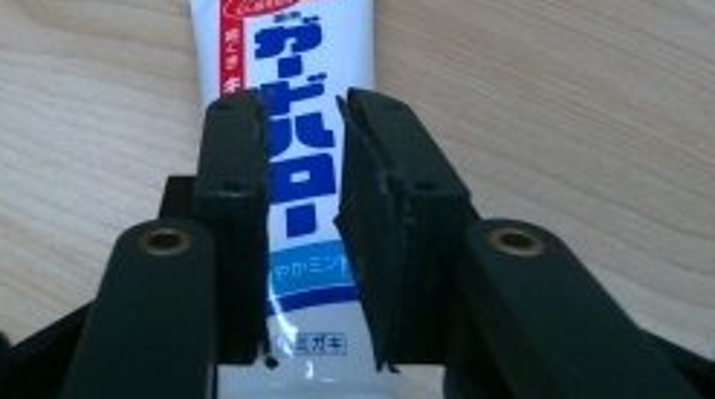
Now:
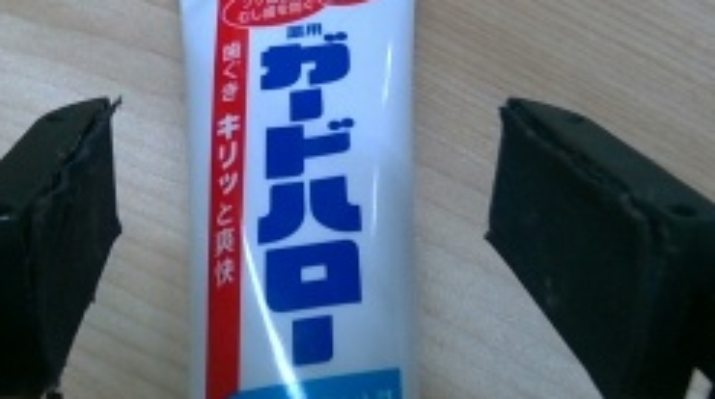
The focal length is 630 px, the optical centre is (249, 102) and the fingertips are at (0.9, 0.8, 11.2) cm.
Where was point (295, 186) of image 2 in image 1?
[284, 121]
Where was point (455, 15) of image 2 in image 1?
[409, 5]
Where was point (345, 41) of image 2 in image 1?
[318, 22]
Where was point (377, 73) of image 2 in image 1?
[343, 41]
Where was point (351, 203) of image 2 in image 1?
[326, 129]
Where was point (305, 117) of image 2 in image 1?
[289, 74]
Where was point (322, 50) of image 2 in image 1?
[301, 29]
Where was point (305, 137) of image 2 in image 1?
[290, 88]
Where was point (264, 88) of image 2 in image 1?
[258, 57]
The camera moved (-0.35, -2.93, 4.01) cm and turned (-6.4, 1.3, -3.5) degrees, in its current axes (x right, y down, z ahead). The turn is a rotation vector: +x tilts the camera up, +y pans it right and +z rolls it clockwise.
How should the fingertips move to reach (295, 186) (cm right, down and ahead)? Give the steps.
In image 1: (284, 121)
Lens distortion: small
Without the rotation = (284, 121) rotated by (6.4, -1.3, 3.5) degrees = (271, 52)
Disparity in y = 52 - 186 = -134 px
Pixels from centre = 52 - 102 = -50 px
Depth = (focal length * move down - pixels from centre * move ahead) / disparity = (630 * (-2.93) - (-50) * 4.01) / (-134) = (-1845.9 - (-200.5)) / (-134) = -1645.4 / (-134) = 12.3 cm
Right of the camera = (x - centre x) * depth / focal length = (295 - 249) * 12.3 / 630 = 0.9 cm
Down from the camera = (y - centre y) * depth / focal length = (186 - 102) * 12.3 / 630 = 1.6 cm
From the fingertips = (right, down, depth) - fingertips = (0.9, 1.6, 12.3) - (0.9, 0.8, 11.2) = (0.0, 0.8, 1.1) cm
Between the fingers? maybe
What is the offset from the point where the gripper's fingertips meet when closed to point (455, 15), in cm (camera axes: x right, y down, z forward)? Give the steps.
In image 1: (409, 5)
Lens distortion: small
Without the rotation = (409, 5) rotated by (6.4, -1.3, 3.5) degrees = (405, -58)
Disparity in y = -58 - 15 = -73 px
Pixels from centre = -58 - 102 = -160 px
Depth = (focal length * move down - pixels from centre * move ahead) / disparity = (630 * (-2.93) - (-160) * 4.01) / (-73) = (-1845.9 - (-641.6)) / (-73) = -1204.3 / (-73) = 16.5 cm
Right of the camera = (x - centre x) * depth / focal length = (455 - 249) * 16.5 / 630 = 5.4 cm
Down from the camera = (y - centre y) * depth / focal length = (15 - 102) * 16.5 / 630 = -2.3 cm
From the fingertips = (right, down, depth) - fingertips = (5.4, -2.3, 16.5) - (0.9, 0.8, 11.2) = (4.5, -3.1, 5.3) cm
Between the fingers? no
